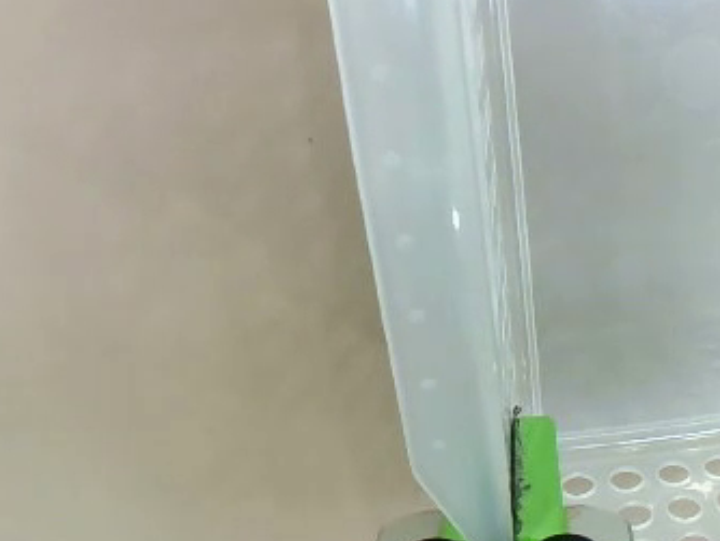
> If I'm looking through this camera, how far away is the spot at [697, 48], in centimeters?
14.9 cm
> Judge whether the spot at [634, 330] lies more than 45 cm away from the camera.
nope
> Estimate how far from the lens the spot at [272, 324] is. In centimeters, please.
18.5 cm
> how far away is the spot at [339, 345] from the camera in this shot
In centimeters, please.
18.5 cm
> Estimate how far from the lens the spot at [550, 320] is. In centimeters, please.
18.1 cm
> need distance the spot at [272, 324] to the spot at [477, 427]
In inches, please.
3.7 in
